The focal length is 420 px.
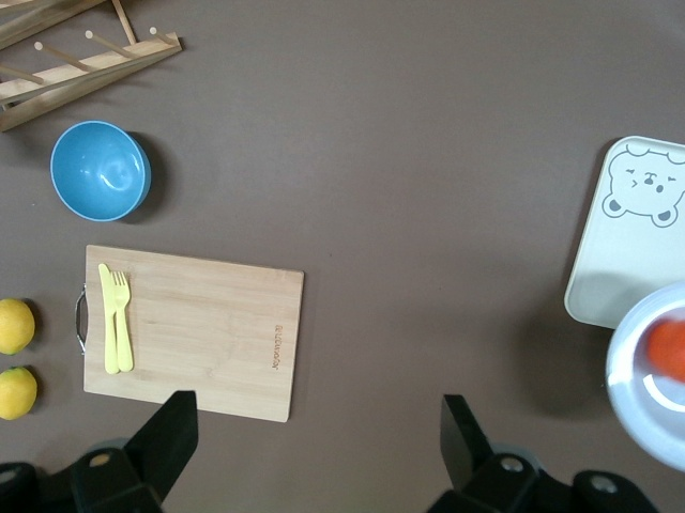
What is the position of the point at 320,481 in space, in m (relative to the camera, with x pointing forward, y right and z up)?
(0.666, -0.041, -0.356)

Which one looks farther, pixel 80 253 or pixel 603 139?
pixel 80 253

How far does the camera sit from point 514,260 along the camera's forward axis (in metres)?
0.60

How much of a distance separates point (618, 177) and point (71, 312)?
0.84 m

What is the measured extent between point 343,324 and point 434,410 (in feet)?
0.64

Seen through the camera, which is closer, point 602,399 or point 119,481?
point 119,481

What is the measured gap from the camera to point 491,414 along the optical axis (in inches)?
24.99

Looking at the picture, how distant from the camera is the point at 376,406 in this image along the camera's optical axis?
0.64 meters

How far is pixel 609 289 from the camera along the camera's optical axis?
23.42 inches

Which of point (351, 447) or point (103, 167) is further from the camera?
point (351, 447)

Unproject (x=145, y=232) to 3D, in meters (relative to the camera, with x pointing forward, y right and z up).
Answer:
(0.622, -0.302, 0.043)

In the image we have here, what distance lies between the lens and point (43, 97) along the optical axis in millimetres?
573

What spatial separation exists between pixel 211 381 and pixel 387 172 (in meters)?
0.41

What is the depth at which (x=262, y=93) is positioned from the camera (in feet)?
1.92

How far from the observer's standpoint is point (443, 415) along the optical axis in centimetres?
14.8

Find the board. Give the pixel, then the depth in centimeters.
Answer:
(192,331), 62.9 centimeters

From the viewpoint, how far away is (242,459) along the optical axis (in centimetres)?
66.7

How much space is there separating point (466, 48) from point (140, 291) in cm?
58.4
